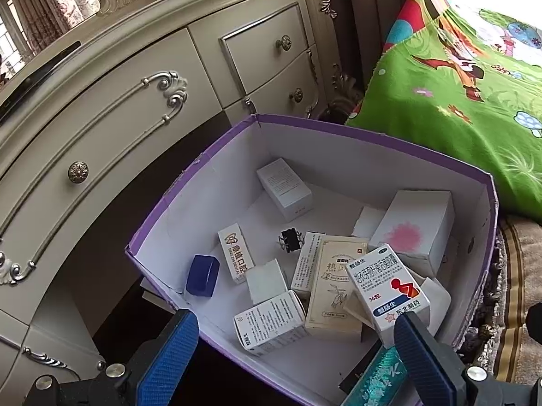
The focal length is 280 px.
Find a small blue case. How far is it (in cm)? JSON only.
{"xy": [203, 276], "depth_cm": 33.0}
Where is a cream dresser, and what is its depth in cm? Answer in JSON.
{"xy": [115, 146], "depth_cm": 30.1}
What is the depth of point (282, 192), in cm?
35.9
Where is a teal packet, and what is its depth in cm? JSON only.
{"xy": [373, 385], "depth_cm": 18.6}
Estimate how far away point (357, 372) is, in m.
0.223
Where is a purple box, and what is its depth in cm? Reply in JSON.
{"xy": [491, 211], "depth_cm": 20.4}
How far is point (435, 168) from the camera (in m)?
0.254
